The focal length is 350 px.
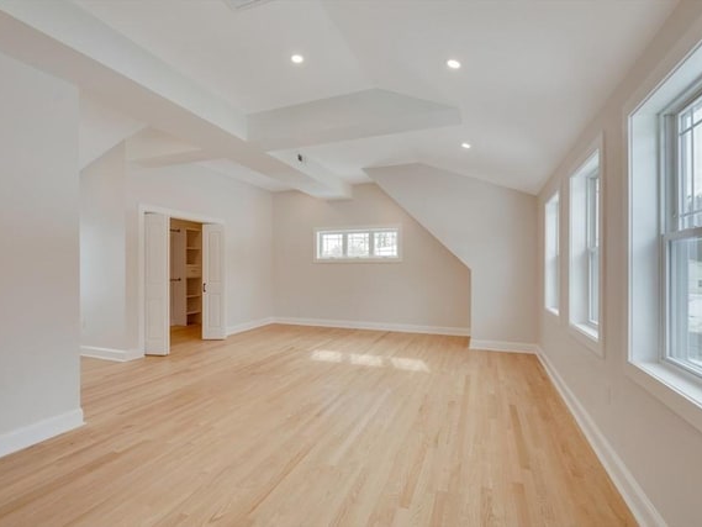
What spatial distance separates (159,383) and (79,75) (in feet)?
10.00

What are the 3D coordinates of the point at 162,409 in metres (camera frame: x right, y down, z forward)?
(-1.73, 1.34, 3.20)

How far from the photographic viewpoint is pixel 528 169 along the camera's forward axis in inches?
169

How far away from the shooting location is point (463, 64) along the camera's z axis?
95.3 inches

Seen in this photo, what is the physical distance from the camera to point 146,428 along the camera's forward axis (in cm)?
281

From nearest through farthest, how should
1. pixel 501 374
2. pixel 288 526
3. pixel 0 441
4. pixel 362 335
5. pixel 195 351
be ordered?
pixel 288 526, pixel 0 441, pixel 501 374, pixel 195 351, pixel 362 335

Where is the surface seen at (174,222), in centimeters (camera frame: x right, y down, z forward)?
(-394, -91, 780)

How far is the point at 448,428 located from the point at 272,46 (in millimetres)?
3292

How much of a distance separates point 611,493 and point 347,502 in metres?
1.50

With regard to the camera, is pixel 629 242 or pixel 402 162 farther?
pixel 402 162

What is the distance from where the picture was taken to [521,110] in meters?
2.84

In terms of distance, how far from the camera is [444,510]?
186 cm

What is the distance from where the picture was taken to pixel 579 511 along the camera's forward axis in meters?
1.85

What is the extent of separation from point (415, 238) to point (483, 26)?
195 inches

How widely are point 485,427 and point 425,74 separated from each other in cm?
284

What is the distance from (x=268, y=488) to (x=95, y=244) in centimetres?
467

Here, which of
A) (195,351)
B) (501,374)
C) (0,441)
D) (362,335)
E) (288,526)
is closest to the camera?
(288,526)

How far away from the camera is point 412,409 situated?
3231 millimetres

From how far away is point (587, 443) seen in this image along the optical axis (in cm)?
255

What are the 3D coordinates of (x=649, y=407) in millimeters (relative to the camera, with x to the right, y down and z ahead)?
(1497, 725, 1765)

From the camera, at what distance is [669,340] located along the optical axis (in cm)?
187

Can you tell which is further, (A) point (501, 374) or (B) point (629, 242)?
(A) point (501, 374)

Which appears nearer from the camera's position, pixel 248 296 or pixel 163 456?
pixel 163 456
